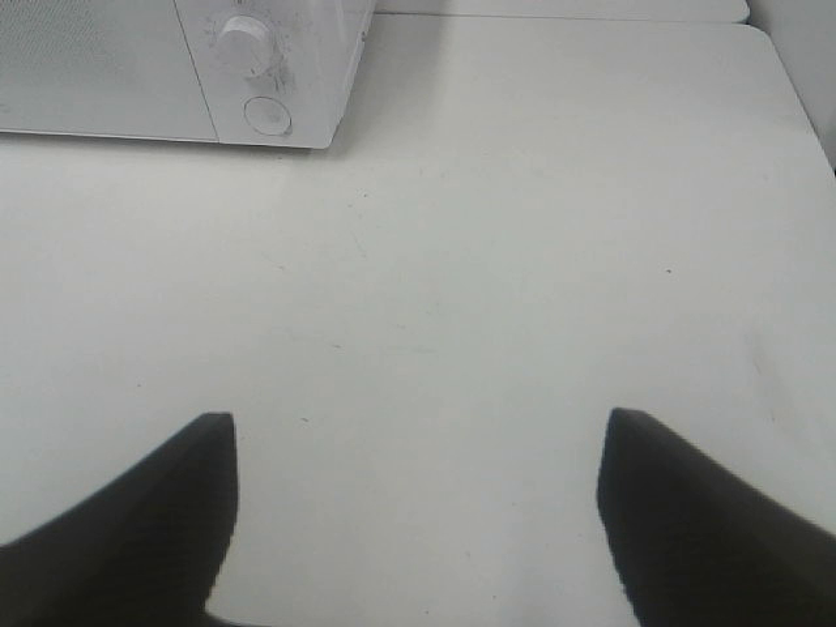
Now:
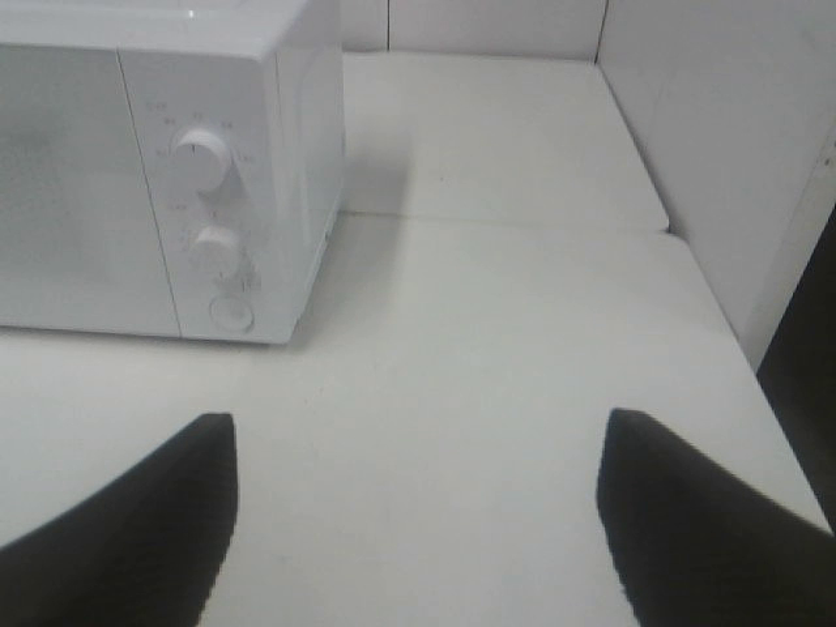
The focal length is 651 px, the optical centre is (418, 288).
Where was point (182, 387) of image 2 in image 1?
[224, 194]
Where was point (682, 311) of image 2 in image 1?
[756, 110]
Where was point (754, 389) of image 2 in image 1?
[832, 193]
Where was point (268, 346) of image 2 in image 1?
[308, 154]
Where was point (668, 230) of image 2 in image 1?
[746, 21]
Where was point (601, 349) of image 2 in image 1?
[662, 152]
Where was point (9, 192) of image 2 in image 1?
out of view
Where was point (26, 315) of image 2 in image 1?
[61, 122]
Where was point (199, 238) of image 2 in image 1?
[225, 29]
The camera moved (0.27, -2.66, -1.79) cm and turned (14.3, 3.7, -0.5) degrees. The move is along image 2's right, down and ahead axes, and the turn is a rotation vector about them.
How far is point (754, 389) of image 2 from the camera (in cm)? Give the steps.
In image 1: (832, 193)
Lens distortion: small
With the camera's turn undone = (832, 193) rotated by (-14.3, -3.7, 0.5) degrees = (774, 360)
Disparity in y = 360 − 389 = -29 px
Pixels from centre = 360 − 288 = 72 px
Depth = (focal length × move down − pixels from centre × move ahead) / disparity = (651 × (-2.66) − 72 × (-1.79)) / (-29) = (-1731.66 − (-128.88)) / (-29) = -1602.78 / (-29) = 55.3 cm
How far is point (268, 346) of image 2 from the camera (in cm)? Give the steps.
In image 1: (308, 154)
Lens distortion: small
With the camera's turn undone = (308, 154) rotated by (-14.3, -3.7, 0.5) degrees = (267, 317)
Disparity in y = 317 − 346 = -29 px
Pixels from centre = 317 − 288 = 29 px
Depth = (focal length × move down − pixels from centre × move ahead) / disparity = (651 × (-2.66) − 29 × (-1.79)) / (-29) = (-1731.66 − (-51.91)) / (-29) = -1679.75 / (-29) = 57.9 cm
